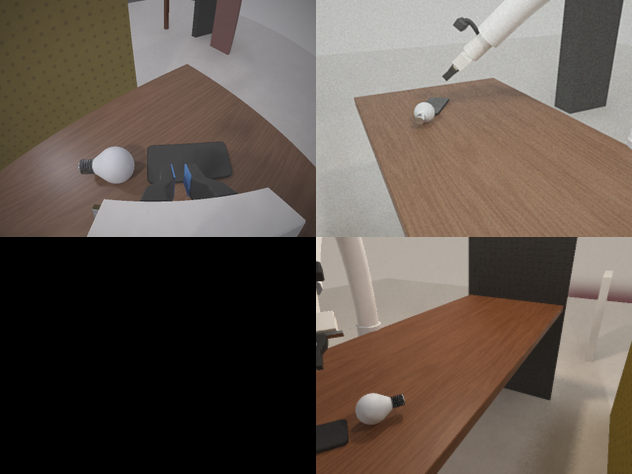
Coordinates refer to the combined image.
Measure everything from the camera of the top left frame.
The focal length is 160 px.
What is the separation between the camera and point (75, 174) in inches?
9.94

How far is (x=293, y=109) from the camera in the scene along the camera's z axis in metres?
1.172

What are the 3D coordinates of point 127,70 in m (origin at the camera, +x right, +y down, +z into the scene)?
(-0.154, -0.246, 0.784)

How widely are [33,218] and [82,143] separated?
7.43 inches

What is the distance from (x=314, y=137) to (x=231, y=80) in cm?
102.7

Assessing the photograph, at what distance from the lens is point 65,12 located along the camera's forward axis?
0.405 meters

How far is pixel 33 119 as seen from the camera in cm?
57.3

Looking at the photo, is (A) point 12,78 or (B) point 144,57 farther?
(B) point 144,57

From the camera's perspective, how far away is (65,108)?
670mm

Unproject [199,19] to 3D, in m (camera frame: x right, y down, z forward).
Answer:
(0.568, -1.333, 1.808)

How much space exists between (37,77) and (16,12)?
275mm

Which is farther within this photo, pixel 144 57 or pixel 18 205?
pixel 144 57

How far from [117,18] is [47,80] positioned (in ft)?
1.261

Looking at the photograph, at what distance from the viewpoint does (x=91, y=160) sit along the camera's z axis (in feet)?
0.754

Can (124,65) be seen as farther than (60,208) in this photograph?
Yes

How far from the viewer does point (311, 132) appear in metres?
0.992

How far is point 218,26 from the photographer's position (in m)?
1.576
